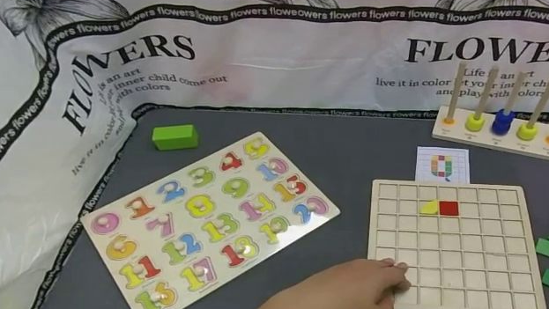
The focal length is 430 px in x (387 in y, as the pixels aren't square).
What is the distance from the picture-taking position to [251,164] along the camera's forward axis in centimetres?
69.1

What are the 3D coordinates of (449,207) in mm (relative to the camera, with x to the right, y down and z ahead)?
(249, 81, 577)

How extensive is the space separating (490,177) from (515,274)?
0.178 m

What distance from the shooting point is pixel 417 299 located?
1.617 ft

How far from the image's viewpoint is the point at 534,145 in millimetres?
618

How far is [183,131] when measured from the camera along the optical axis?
729 millimetres

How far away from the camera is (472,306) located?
47.1 cm

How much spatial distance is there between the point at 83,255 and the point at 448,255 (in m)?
0.493

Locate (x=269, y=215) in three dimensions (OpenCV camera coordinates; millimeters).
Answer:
(-7, 96, 619)

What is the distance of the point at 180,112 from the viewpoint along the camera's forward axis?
826 mm

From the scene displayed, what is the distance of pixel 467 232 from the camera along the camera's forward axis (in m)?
0.546

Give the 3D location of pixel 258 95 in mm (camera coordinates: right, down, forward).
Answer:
(-25, -109, 769)

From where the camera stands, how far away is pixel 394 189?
2.014 feet

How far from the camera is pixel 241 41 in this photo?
69.0cm
